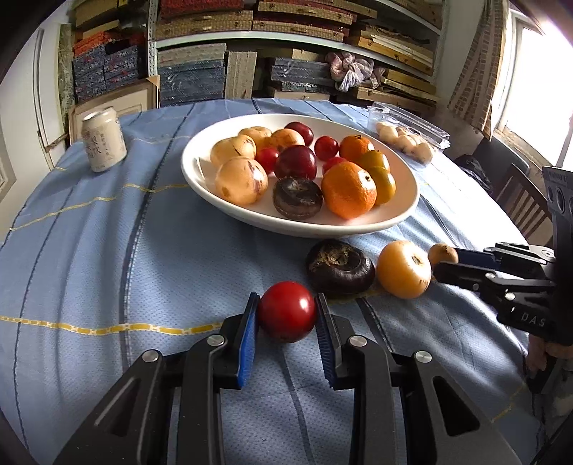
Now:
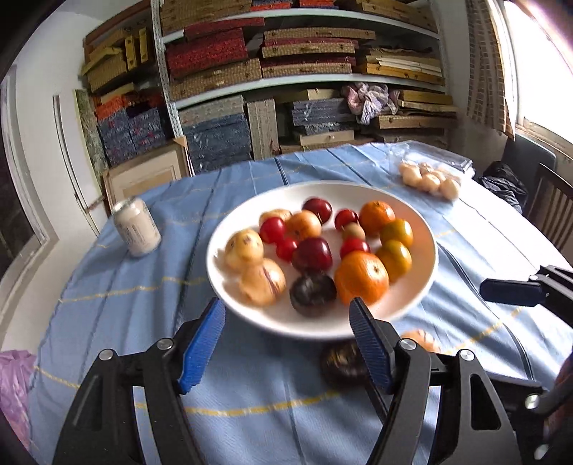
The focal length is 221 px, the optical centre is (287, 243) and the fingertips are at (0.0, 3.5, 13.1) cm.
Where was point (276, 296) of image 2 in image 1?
[257, 194]
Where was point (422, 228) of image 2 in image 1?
[402, 166]
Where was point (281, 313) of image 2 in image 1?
[262, 211]
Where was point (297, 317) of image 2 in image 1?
[281, 216]
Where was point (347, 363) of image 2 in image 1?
[340, 265]
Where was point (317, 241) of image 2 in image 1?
[303, 149]
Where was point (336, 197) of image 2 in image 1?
[317, 129]
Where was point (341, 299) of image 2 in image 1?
[328, 204]
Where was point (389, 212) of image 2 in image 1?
[370, 146]
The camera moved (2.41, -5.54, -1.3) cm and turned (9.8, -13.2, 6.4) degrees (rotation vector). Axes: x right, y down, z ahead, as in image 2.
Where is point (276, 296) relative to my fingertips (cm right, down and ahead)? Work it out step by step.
Same point in image 1: (257, 194)
Lens distortion: small
With the camera's turn undone = (257, 194) rotated by (-9.8, 13.2, -6.4) degrees = (305, 234)
Parallax in y = 234 - 296 = -62 px
Pixels from centre = 234 - 243 = -9 px
Depth = (focal length × move down - pixels from centre × move ahead) / parallax = (221 × (-5.54) - (-9) × (-1.3)) / (-62) = (-1224.34 - 11.7) / (-62) = -1236.04 / (-62) = 19.9 cm
Right of the camera = (x - centre x) × depth / focal length = (276 - 287) × 19.9 / 221 = -1.0 cm
Down from the camera = (y - centre y) × depth / focal length = (296 - 243) × 19.9 / 221 = 4.8 cm
From the fingertips = (right, down, depth) - fingertips = (-1.0, 4.8, 19.9) - (0.0, 3.5, 13.1) = (-1.0, 1.3, 6.8) cm
Would the fingertips close on that exact spot? no
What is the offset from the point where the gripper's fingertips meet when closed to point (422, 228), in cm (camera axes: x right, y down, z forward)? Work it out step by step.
Same point in image 1: (402, 166)
Lens distortion: too large to triangulate
Depth ≈ 22.3 cm
Right of the camera ≈ 15.7 cm
Down from the camera ≈ -1.8 cm
From the fingertips = (right, down, depth) - fingertips = (15.7, -1.8, 22.3) - (0.0, 3.5, 13.1) = (15.7, -5.3, 9.2) cm
Would the fingertips close on that exact spot? no
